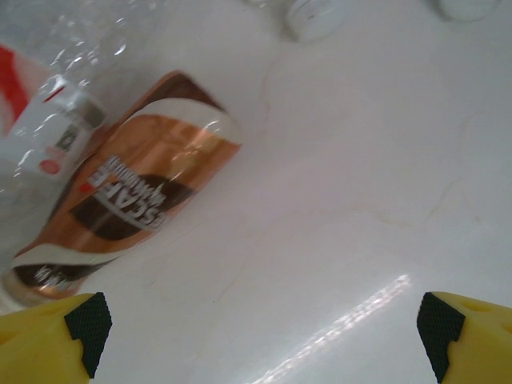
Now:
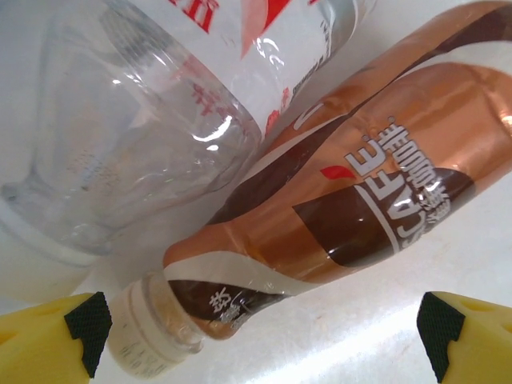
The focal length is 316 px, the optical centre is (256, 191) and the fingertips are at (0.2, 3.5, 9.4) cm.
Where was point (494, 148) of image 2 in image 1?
[178, 159]
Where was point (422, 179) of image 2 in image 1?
[131, 183]
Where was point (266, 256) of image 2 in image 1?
[60, 241]
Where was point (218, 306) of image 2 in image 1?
[42, 276]
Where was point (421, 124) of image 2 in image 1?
[128, 152]
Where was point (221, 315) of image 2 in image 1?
[46, 282]
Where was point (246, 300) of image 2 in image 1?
[63, 271]
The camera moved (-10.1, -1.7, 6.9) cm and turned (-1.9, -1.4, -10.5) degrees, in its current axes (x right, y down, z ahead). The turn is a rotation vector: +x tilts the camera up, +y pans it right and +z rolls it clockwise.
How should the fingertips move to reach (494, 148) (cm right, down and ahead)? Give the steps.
Same point in image 1: (178, 159)
Lens distortion: small
Corrected for the turn = (178, 159) rotated by (1.9, 1.4, 10.5) degrees = (194, 136)
Shift in x = 194 - 494 = -300 px
Pixels from centre = 194 - 256 = -62 px
Depth = (focal length · move right - pixels from centre · move ahead) / shift = (316 · (-10.1) - (-62) · 6.9) / (-300) = (-3191.6 - (-427.8)) / (-300) = -2763.8 / (-300) = 9.2 cm
Right of the camera = (x - centre x) · depth / focal length = (494 - 256) · 9.2 / 316 = 6.9 cm
Down from the camera = (y - centre y) · depth / focal length = (148 - 191) · 9.2 / 316 = -1.3 cm
From the fingertips = (right, down, depth) - fingertips = (6.9, -1.3, 9.2) - (0.2, 3.5, 9.4) = (6.7, -4.8, -0.2) cm
If I closed now, would that point be between the fingertips? no
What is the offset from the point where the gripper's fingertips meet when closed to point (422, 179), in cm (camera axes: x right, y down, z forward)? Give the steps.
Same point in image 1: (131, 183)
Lens distortion: small
Corrected for the turn = (131, 183) rotated by (1.9, 1.4, 10.5) degrees = (144, 151)
Shift in x = 144 - 422 = -278 px
Pixels from centre = 144 - 256 = -112 px
Depth = (focal length · move right - pixels from centre · move ahead) / shift = (316 · (-10.1) - (-112) · 6.9) / (-278) = (-3191.6 - (-772.8)) / (-278) = -2418.8 / (-278) = 8.7 cm
Right of the camera = (x - centre x) · depth / focal length = (422 - 256) · 8.7 / 316 = 4.6 cm
Down from the camera = (y - centre y) · depth / focal length = (179 - 191) · 8.7 / 316 = -0.3 cm
From the fingertips = (right, down, depth) - fingertips = (4.6, -0.3, 8.7) - (0.2, 3.5, 9.4) = (4.4, -3.8, -0.7) cm
If I closed now, would that point be between the fingertips? no
